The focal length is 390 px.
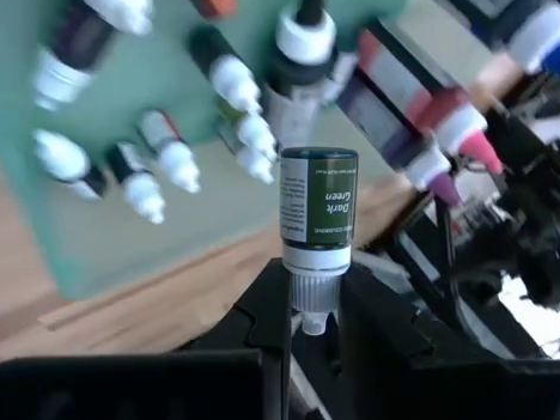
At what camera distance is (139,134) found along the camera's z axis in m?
0.22

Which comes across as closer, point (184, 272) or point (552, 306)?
point (184, 272)

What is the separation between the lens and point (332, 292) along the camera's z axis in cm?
9.7

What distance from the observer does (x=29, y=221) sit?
0.742 feet

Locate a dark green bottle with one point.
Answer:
(320, 200)

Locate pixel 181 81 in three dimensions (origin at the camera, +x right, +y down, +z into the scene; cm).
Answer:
(-5.3, -6.8, 20.9)

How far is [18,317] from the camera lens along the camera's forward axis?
0.30m

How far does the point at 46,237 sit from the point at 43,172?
61 millimetres

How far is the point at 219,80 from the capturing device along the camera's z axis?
179 millimetres

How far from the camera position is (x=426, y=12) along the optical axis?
28.6cm

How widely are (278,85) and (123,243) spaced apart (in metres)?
0.18

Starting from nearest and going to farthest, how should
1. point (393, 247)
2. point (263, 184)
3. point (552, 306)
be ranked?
point (263, 184) → point (552, 306) → point (393, 247)

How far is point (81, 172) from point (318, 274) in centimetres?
15.4

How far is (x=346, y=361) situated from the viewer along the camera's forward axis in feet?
0.28

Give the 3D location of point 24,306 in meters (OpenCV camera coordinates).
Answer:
(-0.191, 0.073, 0.291)

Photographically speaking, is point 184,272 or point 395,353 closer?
point 395,353

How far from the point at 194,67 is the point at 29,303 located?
22.2cm

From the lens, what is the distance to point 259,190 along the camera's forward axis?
367mm
